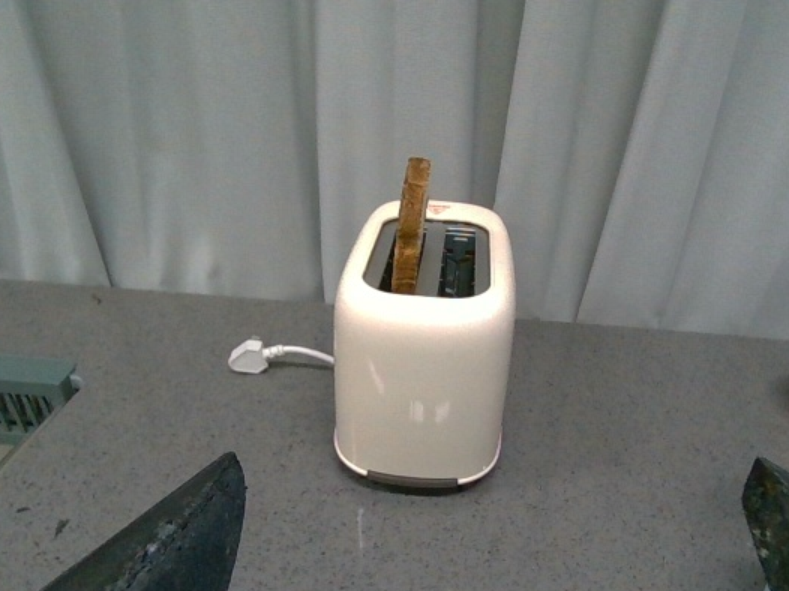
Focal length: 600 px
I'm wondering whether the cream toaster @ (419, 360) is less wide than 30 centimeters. yes
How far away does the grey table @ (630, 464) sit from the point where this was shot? 51.9 centimeters
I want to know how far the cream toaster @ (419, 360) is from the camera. 40.4 centimeters
